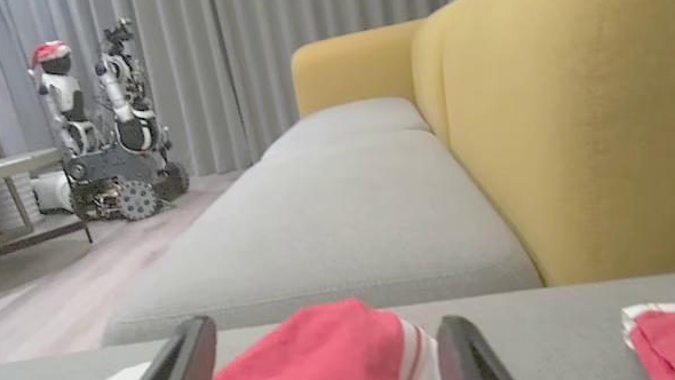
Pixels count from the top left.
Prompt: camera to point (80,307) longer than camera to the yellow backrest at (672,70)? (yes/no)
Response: Yes

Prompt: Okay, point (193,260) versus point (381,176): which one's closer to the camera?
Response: Point (193,260)

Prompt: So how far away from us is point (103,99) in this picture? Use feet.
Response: Around 10.0 ft

